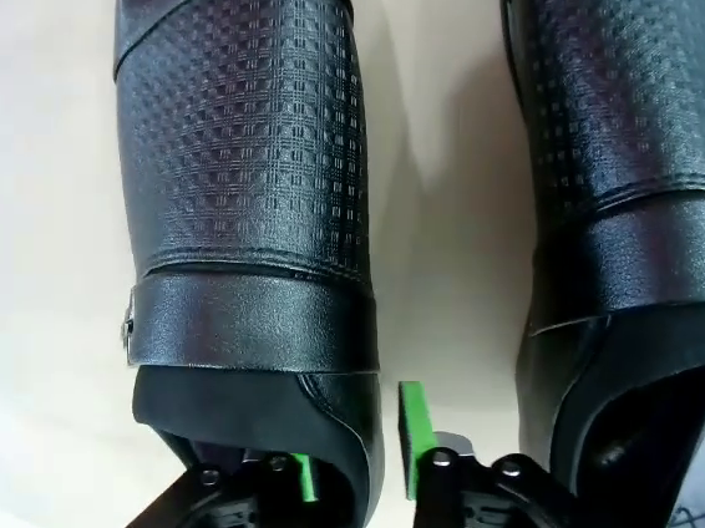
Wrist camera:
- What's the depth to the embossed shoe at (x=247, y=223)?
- 11.2 centimetres
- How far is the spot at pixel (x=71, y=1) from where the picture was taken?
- 14.2 centimetres
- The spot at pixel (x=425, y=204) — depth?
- 17.3 centimetres
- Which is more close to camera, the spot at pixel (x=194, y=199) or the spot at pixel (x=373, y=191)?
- the spot at pixel (x=194, y=199)
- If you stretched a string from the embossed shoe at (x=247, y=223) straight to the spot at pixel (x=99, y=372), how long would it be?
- 20.3 centimetres
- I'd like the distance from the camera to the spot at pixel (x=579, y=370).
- 10.6 centimetres
